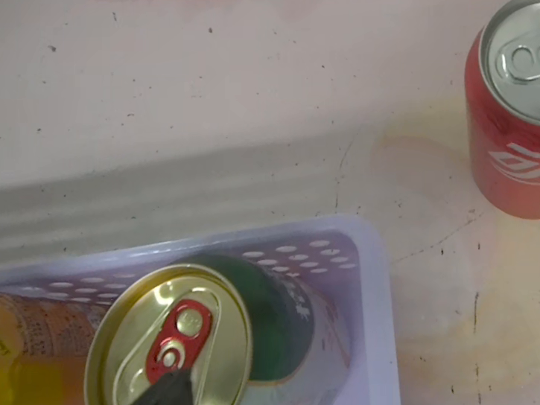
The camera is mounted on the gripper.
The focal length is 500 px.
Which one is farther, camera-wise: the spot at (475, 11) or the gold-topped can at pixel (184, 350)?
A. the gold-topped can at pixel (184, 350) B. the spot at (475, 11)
B.

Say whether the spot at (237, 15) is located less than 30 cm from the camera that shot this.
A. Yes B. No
B.

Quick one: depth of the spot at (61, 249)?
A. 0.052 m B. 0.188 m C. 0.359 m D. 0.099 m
C.

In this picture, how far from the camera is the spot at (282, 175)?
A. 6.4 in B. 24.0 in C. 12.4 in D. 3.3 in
C.

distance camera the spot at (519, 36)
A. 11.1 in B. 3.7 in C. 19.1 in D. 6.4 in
D.

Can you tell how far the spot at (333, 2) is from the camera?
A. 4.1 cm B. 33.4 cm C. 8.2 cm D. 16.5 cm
B.

